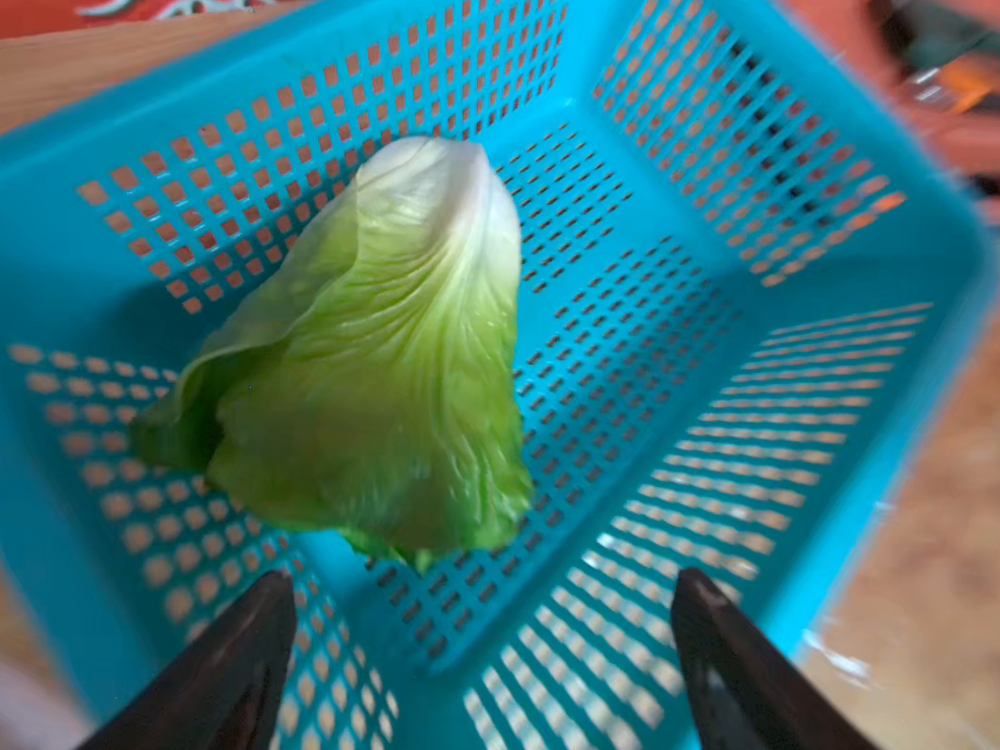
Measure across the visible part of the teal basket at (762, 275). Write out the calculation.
True size ≈ 36.4 cm
Edges: (18, 587), (954, 185)
Size in the image = √((954 − 18)² + (587 − 185)²) = 1019 px
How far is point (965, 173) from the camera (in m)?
0.327
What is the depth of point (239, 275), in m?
0.224
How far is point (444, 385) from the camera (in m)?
0.157
